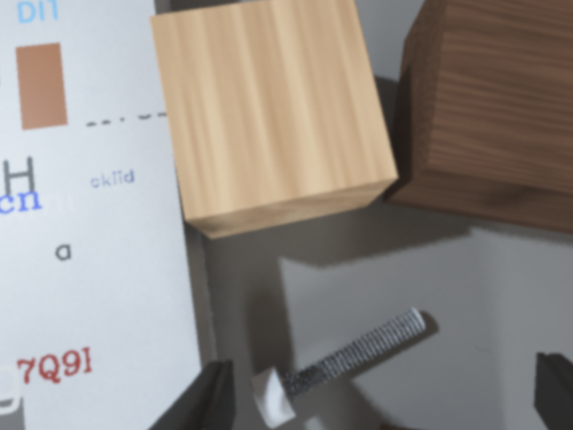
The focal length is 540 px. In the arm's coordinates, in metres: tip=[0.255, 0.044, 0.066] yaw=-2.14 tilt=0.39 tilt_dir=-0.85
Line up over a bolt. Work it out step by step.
Bolt: pixel (281, 391)
Going straight down, the gripper lands at: (357, 358)
Gap right in the image ~ -0.024 m
Gap up in the image ~ -0.006 m
Image right, in the arm's axes = (cos(yaw), sin(yaw)) = (cos(-2.14), sin(-2.14)) = (-0.539, -0.842)
Image up, in the arm's axes = (-sin(yaw), cos(yaw)) = (0.842, -0.539)
Move = gap right * image right + gap up * image up = -0.024 * (-0.539, -0.842) + (-0.006) * (0.842, -0.539) = (0.008, 0.023) m
New position = tip + move = (0.255, 0.044) + (0.008, 0.023) = (0.263, 0.067) m
Distance to move = sqrt(0.008**2 + 0.023**2) = 0.024 m
Already lined up (within 0.02 m)? 0.024 >= 0.02, so no
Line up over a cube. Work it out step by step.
Cube: pixel (272, 111)
Going straight down, the gripper lands at: (357, 358)
Gap right in the image ~ -0.026 m
Gap up in the image ~ 0.064 m
Image right, in the arm's axes = (cos(yaw), sin(yaw)) = (cos(-2.14), sin(-2.14)) = (-0.539, -0.842)
Image up, in the arm's axes = (-sin(yaw), cos(yaw)) = (0.842, -0.539)
Move = gap right * image right + gap up * image up = -0.026 * (-0.539, -0.842) + 0.064 * (0.842, -0.539) = (0.068, -0.013) m
New position = tip + move = (0.255, 0.044) + (0.068, -0.013) = (0.323, 0.031) m
Distance to move = sqrt(0.068**2 + (-0.013)**2) = 0.069 m
Already lined up (within 0.02 m)? 0.069 >= 0.02, so no
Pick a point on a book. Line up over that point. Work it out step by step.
Book: pixel (18, 217)
Going straight down, the gripper lands at: (357, 358)
Gap right in the image ~ -0.087 m
Gap up in the image ~ 0.042 m
Image right, in the arm's axes = (cos(yaw), sin(yaw)) = (cos(-2.14), sin(-2.14)) = (-0.539, -0.842)
Image up, in the arm's axes = (-sin(yaw), cos(yaw)) = (0.842, -0.539)
Move = gap right * image right + gap up * image up = -0.087 * (-0.539, -0.842) + 0.042 * (0.842, -0.539) = (0.082, 0.051) m
New position = tip + move = (0.255, 0.044) + (0.082, 0.051) = (0.337, 0.095) m
Distance to move = sqrt(0.082**2 + 0.051**2) = 0.097 m
Already lined up (within 0.02 m)? 0.097 >= 0.02, so no
